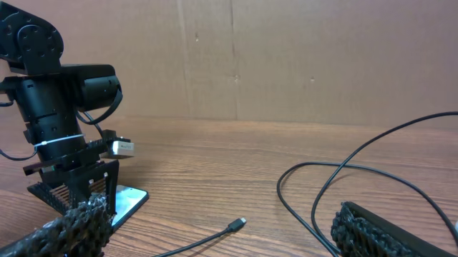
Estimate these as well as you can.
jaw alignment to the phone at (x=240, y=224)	17 mm to the right, 177 mm down
